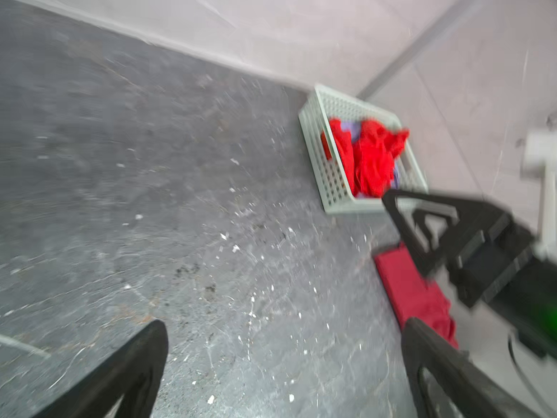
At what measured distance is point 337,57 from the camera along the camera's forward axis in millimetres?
616

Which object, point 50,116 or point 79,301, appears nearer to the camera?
point 79,301

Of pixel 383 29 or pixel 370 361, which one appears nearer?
pixel 370 361

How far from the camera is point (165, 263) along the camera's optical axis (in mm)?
313

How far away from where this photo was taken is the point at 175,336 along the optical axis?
29.1 cm

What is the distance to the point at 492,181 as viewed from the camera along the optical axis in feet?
1.774

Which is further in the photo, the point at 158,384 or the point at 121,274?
the point at 121,274

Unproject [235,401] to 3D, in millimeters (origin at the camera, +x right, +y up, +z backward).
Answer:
(-51, -218, -302)

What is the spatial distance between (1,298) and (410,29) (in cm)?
86.2

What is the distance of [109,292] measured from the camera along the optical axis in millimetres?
273

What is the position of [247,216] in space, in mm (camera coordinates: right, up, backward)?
(-50, -11, -403)

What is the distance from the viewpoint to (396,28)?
1.912 feet

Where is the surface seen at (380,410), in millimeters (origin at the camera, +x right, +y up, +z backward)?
(171, -315, -408)

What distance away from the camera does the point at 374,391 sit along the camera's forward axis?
16.35 inches

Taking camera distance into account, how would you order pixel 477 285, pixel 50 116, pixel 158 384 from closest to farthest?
1. pixel 158 384
2. pixel 477 285
3. pixel 50 116

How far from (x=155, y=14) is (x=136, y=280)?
1.364 feet

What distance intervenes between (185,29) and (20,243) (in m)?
0.410

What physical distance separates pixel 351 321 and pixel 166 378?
1.007 ft

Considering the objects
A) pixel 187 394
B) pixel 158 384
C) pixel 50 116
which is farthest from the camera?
pixel 50 116

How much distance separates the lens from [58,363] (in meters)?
0.235

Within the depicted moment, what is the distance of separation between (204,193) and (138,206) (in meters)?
0.090

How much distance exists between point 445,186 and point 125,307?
2.349 ft

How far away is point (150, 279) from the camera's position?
0.298 metres
